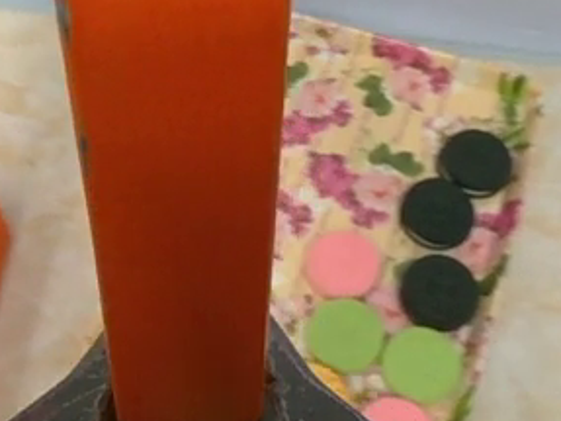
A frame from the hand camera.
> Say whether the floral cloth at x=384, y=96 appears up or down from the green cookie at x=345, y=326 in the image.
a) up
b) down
a
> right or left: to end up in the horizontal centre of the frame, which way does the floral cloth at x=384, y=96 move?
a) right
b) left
b
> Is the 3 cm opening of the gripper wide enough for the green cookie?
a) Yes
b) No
b
